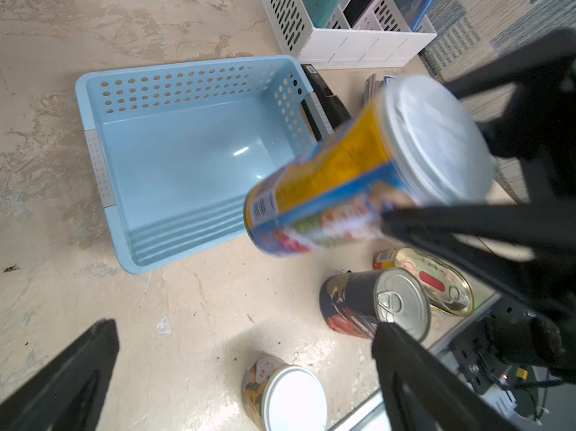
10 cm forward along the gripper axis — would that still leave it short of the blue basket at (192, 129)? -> yes
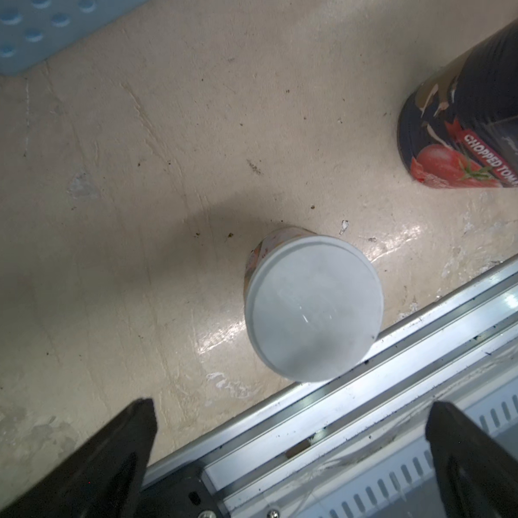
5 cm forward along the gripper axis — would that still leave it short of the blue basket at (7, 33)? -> yes
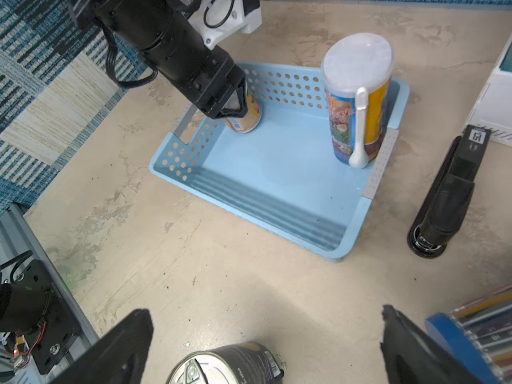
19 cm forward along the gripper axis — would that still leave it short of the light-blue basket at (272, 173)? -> yes
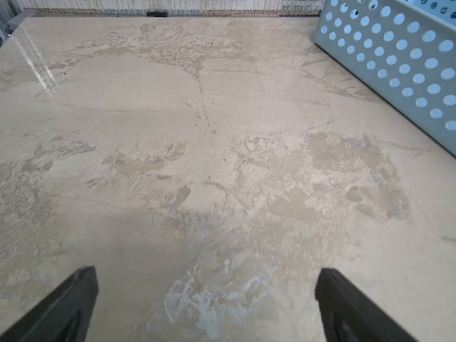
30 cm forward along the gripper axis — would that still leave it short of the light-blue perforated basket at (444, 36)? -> no
